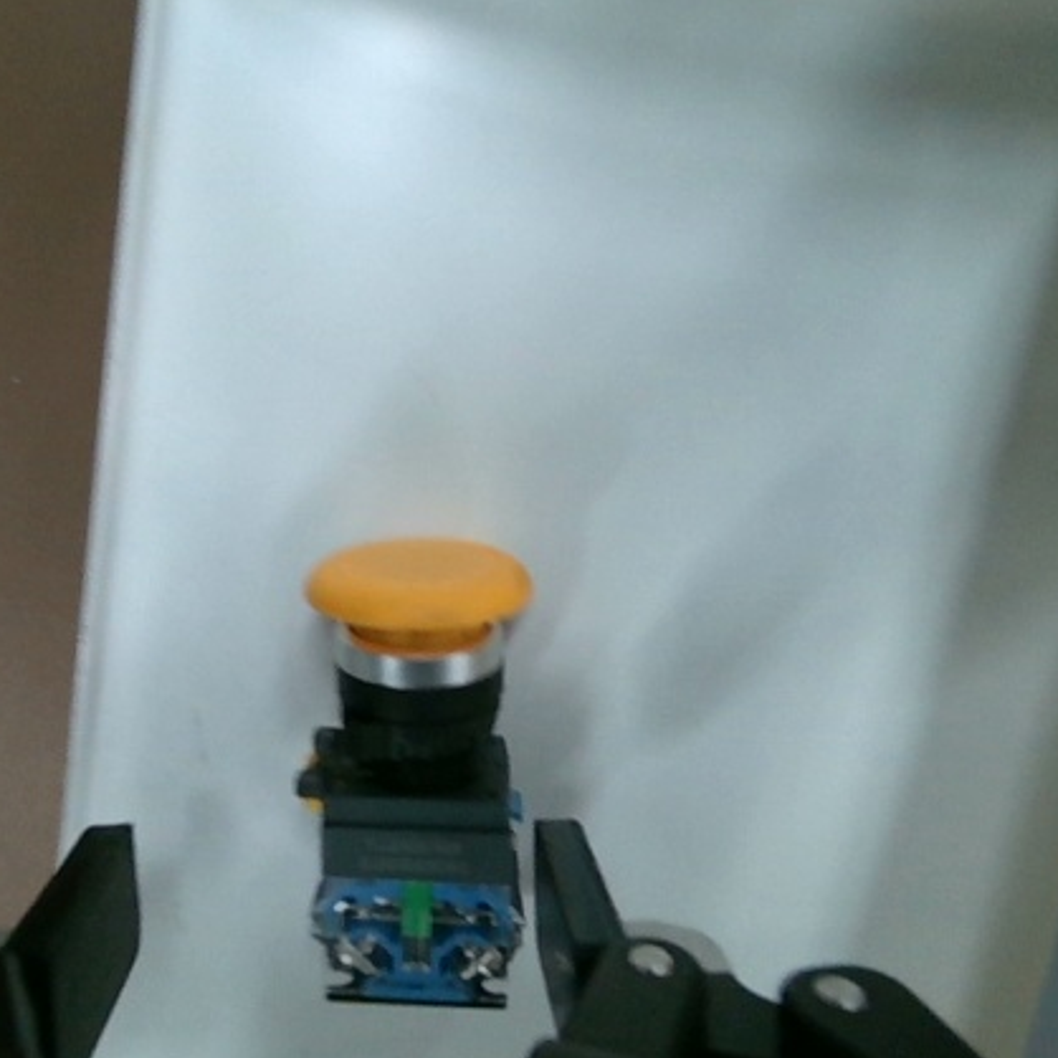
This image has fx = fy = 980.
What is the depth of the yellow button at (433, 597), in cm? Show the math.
True size: about 6.2 cm
Opposite edges: (310, 597), (530, 597)
Size in the image = 530 - 310 = 220 px
Distance from the camera = focal length * true size / size in the image = 980 * 6.2 / 220 = 27.6 cm
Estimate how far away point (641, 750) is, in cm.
31.5
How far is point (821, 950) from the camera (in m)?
0.324
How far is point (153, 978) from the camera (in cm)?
33.4
